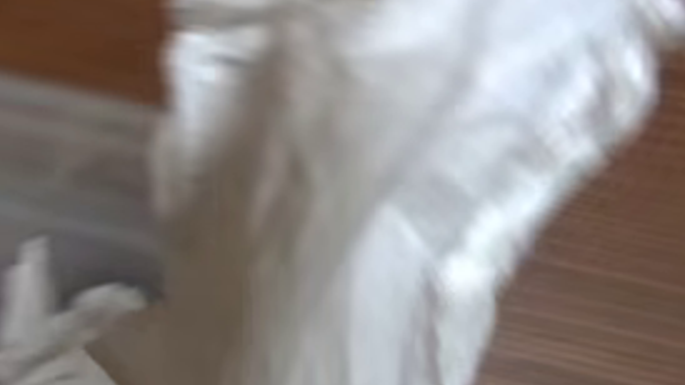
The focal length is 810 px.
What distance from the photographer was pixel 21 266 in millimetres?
299

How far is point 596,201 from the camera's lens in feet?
1.211

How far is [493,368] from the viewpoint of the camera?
0.335 m

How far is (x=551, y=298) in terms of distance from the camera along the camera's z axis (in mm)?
350

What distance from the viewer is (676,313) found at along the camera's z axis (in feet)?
1.174

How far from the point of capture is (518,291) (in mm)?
349

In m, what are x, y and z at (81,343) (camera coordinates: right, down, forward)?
(-0.094, 0.054, 0.280)

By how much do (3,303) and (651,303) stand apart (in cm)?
26.4

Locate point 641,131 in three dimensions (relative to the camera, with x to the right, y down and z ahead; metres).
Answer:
(0.130, -0.026, 0.385)

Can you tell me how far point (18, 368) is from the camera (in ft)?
0.894

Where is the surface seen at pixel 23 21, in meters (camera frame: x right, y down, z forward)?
(-0.142, -0.077, 0.350)

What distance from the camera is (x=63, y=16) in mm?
355

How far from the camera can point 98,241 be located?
0.317m
